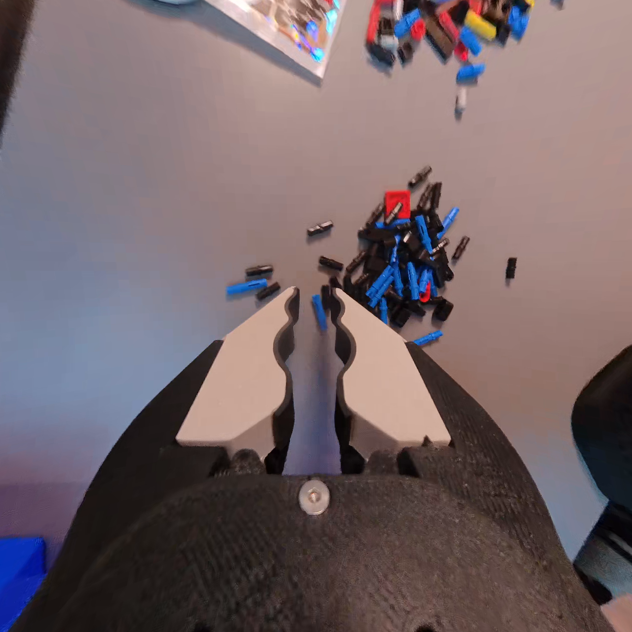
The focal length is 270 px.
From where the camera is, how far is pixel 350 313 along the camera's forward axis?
111mm

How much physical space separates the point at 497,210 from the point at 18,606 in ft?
1.177

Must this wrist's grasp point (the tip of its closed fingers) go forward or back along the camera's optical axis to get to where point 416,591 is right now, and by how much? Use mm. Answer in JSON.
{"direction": "back", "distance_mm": 113}

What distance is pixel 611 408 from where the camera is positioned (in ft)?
0.792

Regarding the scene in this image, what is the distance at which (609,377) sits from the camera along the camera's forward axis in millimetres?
243

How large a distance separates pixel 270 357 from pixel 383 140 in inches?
6.03

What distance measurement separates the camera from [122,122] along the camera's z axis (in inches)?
5.18

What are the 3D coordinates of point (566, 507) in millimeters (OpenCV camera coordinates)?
(269, 206, 285)

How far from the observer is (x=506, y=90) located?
0.174 m

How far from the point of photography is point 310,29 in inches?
5.50

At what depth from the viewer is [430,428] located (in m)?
0.067

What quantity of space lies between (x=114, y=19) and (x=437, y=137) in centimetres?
17.9

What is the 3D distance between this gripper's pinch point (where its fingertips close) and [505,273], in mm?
156

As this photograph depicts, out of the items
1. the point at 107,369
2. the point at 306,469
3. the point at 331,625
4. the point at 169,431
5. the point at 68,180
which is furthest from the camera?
the point at 306,469

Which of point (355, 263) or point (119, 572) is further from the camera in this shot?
point (355, 263)

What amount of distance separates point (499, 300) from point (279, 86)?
0.687 ft

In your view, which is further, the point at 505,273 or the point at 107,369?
the point at 505,273

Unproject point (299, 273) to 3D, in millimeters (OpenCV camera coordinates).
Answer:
(-11, -27, 169)

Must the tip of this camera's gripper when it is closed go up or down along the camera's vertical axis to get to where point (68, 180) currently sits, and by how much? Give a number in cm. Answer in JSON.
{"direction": "up", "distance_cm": 5.3}

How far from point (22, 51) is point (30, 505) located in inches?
9.43

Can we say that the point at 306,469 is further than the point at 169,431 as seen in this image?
Yes

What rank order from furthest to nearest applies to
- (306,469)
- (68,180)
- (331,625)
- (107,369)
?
(306,469), (107,369), (68,180), (331,625)

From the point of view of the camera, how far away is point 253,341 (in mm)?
95

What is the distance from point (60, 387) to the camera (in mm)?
151

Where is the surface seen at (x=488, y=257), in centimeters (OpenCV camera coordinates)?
(12.9, -4.4, 19.8)

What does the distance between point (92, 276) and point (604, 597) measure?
98.95 inches

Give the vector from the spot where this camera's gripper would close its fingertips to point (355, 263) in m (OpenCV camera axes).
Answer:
(0.026, -0.019, 0.018)
